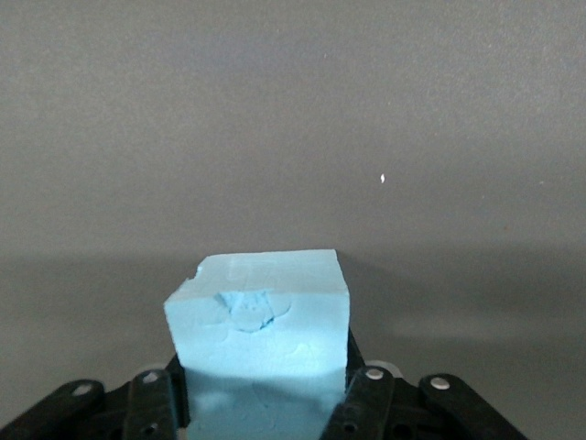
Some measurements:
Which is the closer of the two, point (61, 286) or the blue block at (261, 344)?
The blue block at (261, 344).
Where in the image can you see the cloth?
The camera can't see the cloth from here.
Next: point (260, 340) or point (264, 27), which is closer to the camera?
Point (260, 340).
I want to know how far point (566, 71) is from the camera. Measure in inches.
Approximately 6.1 inches.
